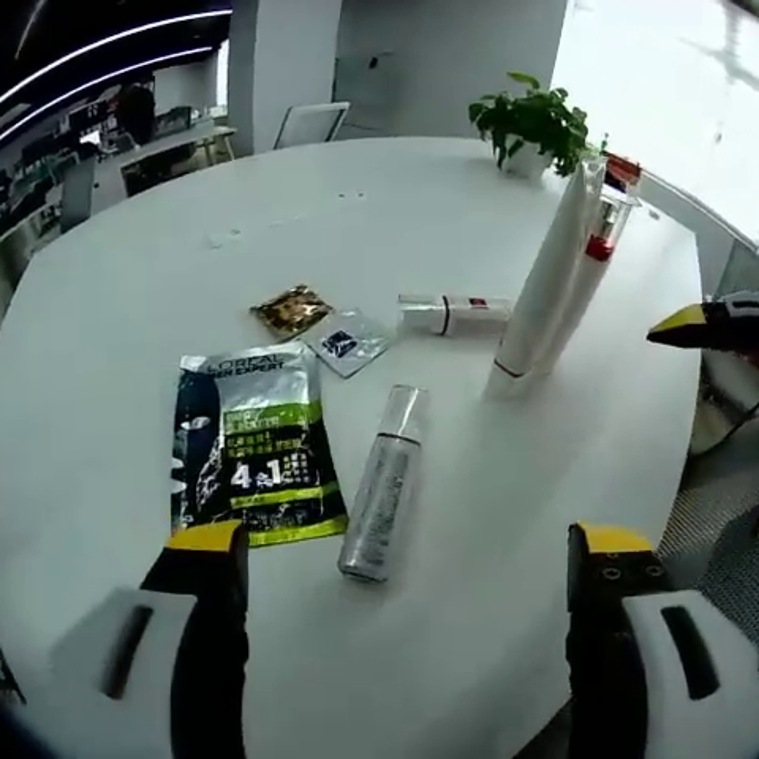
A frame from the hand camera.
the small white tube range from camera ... 28.0cm
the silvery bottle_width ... 3.1cm
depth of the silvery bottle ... 17.4cm
